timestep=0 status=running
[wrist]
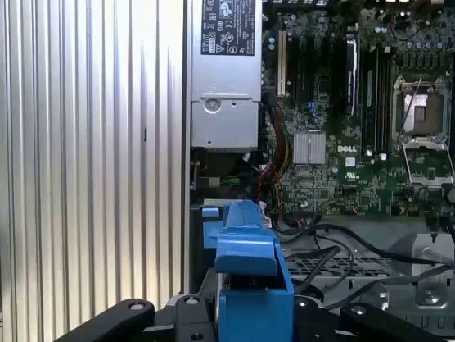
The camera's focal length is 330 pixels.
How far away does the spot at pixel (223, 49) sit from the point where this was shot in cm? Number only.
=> 30.8
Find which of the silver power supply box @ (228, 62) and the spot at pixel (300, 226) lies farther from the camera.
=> spot at pixel (300, 226)
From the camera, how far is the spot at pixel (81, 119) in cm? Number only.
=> 46.9
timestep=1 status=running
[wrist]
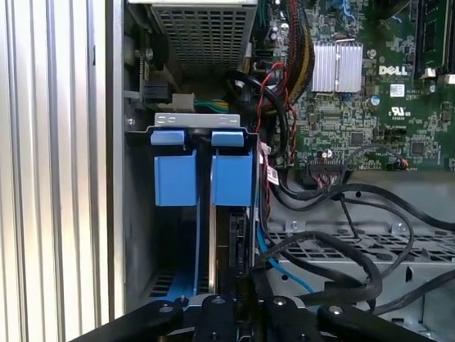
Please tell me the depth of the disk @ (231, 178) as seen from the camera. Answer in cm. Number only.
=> 17.0
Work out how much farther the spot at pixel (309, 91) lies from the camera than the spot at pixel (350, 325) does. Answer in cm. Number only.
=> 21.3
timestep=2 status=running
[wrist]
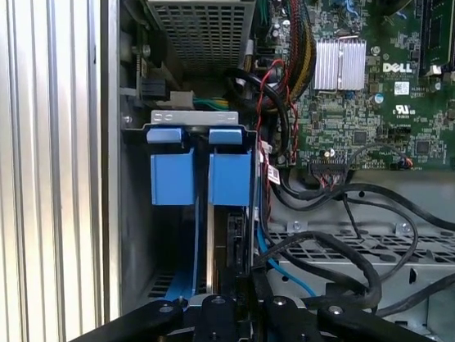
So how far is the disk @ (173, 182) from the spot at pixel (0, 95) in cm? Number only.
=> 26.5
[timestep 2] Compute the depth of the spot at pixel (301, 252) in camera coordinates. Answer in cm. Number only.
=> 24.6
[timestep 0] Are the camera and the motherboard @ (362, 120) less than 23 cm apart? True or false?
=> false
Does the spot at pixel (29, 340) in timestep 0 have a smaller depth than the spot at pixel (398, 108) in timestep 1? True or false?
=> false
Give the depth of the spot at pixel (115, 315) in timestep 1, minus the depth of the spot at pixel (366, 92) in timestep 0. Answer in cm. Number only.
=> -28.6
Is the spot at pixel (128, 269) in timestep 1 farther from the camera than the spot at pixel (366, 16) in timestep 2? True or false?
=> false
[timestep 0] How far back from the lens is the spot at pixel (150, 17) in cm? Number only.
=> 47.4
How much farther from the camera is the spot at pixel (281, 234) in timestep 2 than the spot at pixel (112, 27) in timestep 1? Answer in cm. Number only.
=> 15.0
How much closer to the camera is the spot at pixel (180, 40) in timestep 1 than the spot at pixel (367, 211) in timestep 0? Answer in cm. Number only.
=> 25.7
